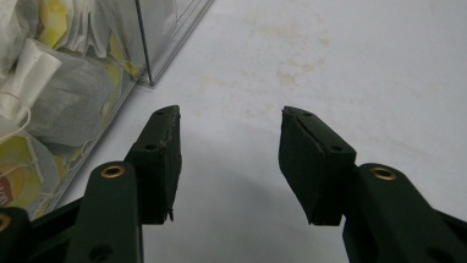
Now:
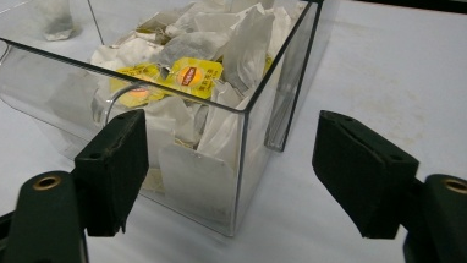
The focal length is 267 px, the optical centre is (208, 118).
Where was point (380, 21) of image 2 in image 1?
out of view
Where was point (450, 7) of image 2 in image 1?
out of view
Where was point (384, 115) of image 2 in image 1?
[286, 41]
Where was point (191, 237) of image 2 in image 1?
hidden
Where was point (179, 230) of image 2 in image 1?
out of view
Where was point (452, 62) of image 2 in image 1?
out of view
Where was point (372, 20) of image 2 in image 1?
out of view
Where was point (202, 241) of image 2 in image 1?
hidden
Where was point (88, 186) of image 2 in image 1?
on the gripper
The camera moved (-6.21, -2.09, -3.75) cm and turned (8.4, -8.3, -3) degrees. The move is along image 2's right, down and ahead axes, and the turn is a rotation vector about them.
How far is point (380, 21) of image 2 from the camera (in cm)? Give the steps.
In image 1: out of view, so can't triangulate
Depth by eye ≈ 33.6 cm
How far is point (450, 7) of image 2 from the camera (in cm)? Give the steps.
In image 1: out of view, so can't triangulate
Depth by eye ≈ 154.2 cm
